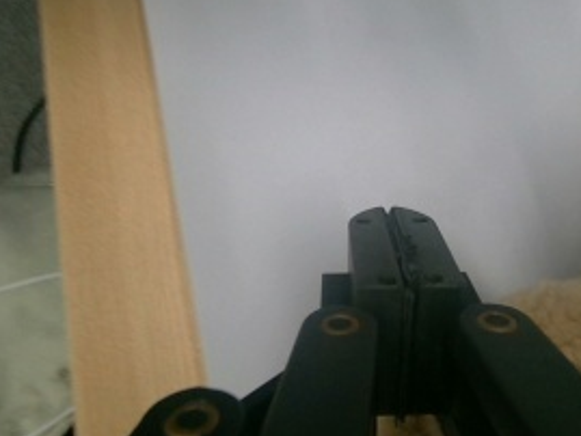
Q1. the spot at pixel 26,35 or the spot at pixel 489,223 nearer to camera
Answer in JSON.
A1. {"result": "spot at pixel 489,223"}

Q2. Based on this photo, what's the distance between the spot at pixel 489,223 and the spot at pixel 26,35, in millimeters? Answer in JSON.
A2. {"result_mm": 1095}

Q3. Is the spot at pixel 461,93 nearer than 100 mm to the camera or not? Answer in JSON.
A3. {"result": false}

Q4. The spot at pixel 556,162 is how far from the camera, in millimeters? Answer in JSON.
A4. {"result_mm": 127}

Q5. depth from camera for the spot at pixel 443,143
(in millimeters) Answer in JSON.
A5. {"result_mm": 135}

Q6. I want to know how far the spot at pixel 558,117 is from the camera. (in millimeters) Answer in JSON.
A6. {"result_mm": 130}

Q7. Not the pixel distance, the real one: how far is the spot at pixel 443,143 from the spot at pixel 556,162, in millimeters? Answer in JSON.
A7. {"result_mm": 33}

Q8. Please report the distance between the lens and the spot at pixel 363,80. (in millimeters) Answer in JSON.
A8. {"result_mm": 144}

